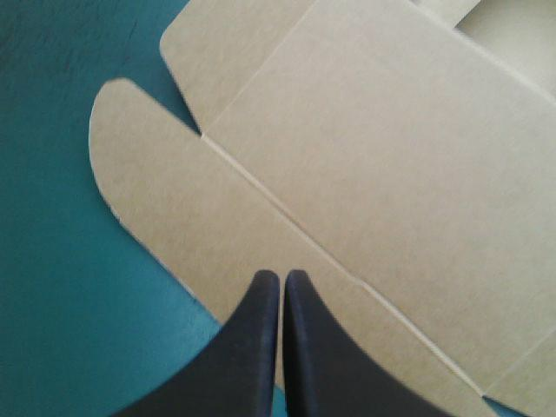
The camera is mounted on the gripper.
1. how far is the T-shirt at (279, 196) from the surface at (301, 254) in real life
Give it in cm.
I can't see the T-shirt here.
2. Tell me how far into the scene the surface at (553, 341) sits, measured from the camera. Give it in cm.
Depth: 32.0 centimeters.
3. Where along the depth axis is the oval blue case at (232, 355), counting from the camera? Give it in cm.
The camera can't see the oval blue case from here.
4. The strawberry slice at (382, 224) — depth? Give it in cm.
I can't answer that: there isn't a strawberry slice in the photo.
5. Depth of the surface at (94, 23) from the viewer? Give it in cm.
Roughly 41.4 centimeters from the viewpoint.
